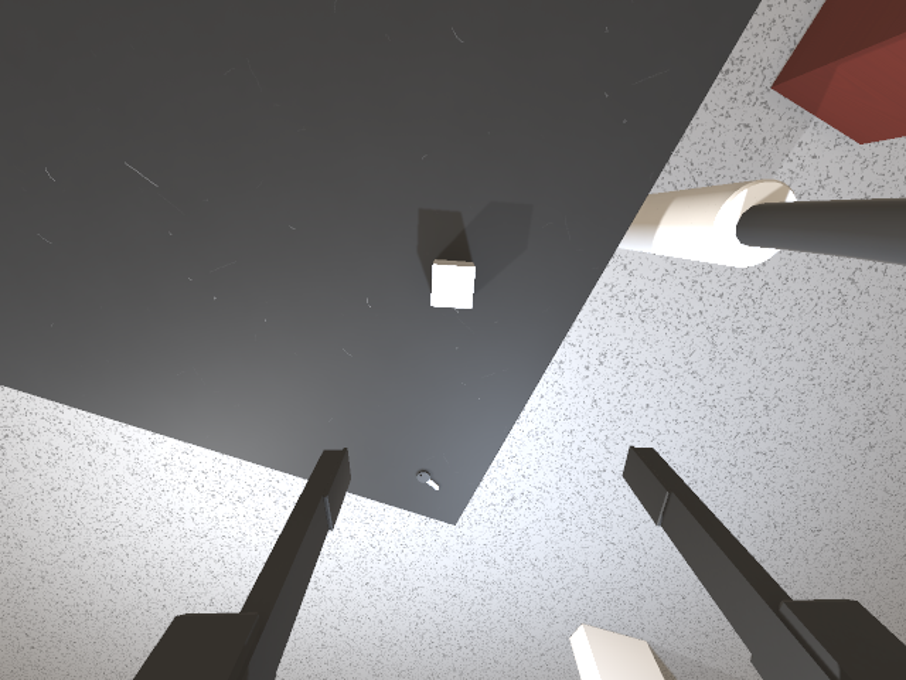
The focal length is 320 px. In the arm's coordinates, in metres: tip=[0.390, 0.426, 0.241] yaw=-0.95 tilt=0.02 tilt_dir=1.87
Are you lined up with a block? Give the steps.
Block: at (452, 284)
Going straight down, the gripper lands at: (461, 299)
Error right in the image ≈ -0.012 m
Error up in the image ≈ 0.026 m
Image right, in the arm's axes = (cos(yaw), sin(yaw)) = (cos(-0.95), sin(-0.95)) = (0.582, -0.813)
Image up, in the arm's axes = (-sin(yaw), cos(yaw)) = (0.813, 0.582)
Move = error right * image right + error up * image up = -0.012 * (0.582, -0.813) + 0.026 * (0.813, 0.582) = (0.014, 0.025) m
Target = tip + move = (0.390, 0.426) + (0.014, 0.025) = (0.404, 0.451) m
Length of the move = sqrt(0.014^2 + 0.025^2) = 0.029 m
Lined up (within 0.02 m)? 0.029 >= 0.02, so no
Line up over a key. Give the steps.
Key: at (426, 479)
Going straight down, the gripper lands at: (461, 299)
Error right in the image ≈ -0.046 m
Error up in the image ≈ -0.272 m
Image right, in the arm's axes = (cos(yaw), sin(yaw)) = (cos(-0.95), sin(-0.95)) = (0.582, -0.813)
Image up, in the arm's axes = (-sin(yaw), cos(yaw)) = (0.813, 0.582)
Move = error right * image right + error up * image up = -0.046 * (0.582, -0.813) + (-0.272) * (0.813, 0.582) = (-0.248, -0.121) m
Target = tip + move = (0.390, 0.426) + (-0.248, -0.121) = (0.142, 0.305) m
Length of the move = sqrt((-0.248)^2 + (-0.121)^2) = 0.276 m
Lined up before moving (within 0.02 m)? 0.276 >= 0.02, so no
